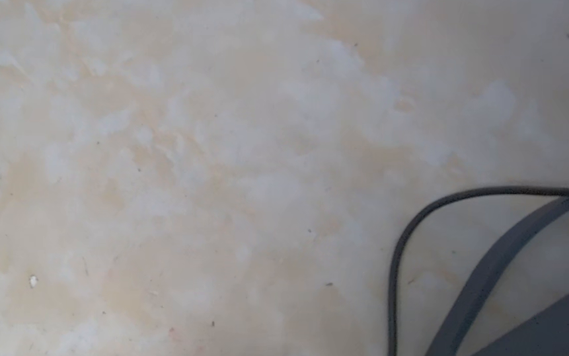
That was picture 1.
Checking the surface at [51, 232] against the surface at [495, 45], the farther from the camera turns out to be the surface at [495, 45].
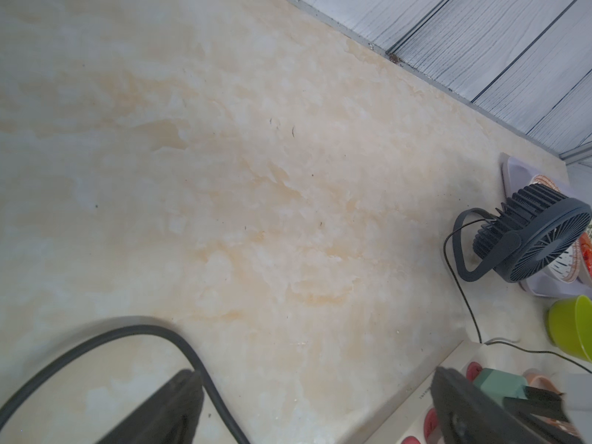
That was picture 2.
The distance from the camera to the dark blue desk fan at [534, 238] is 284mm.
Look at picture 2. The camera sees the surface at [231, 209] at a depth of 246mm.
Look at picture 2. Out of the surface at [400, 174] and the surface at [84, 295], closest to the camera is the surface at [84, 295].
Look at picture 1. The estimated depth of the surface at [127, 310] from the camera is 151mm.
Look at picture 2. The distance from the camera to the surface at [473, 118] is 491mm.
